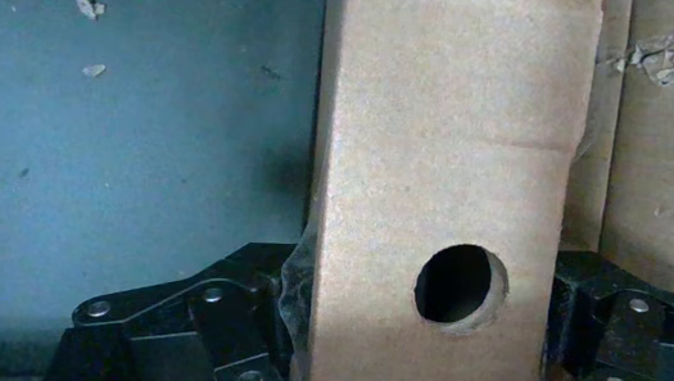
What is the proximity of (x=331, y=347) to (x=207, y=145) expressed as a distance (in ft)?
0.49

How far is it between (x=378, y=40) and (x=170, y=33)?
14.9 centimetres

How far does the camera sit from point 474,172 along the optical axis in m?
0.11

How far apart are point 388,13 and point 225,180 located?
0.15 meters

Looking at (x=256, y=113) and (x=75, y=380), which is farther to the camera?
(x=256, y=113)

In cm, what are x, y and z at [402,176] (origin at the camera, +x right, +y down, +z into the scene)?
(1.3, -0.3, 10.9)

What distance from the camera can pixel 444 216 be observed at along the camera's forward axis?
0.365 feet

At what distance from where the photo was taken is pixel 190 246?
0.25m

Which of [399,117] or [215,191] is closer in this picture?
[399,117]

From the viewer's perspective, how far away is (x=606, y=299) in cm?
11.0

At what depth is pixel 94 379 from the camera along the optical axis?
3.59 inches

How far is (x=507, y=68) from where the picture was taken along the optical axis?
0.357 ft

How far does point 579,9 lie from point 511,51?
0.055ft

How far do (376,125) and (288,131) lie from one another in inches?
5.54

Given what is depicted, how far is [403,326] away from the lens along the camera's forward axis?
113 mm

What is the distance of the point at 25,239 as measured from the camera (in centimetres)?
23.8

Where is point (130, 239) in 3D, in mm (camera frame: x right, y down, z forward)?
(-87, 21, 244)

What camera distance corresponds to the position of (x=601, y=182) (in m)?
0.14

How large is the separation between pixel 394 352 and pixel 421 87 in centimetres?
5.4

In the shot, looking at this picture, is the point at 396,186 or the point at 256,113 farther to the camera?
the point at 256,113

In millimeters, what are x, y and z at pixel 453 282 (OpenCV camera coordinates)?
(26, 20, 122)
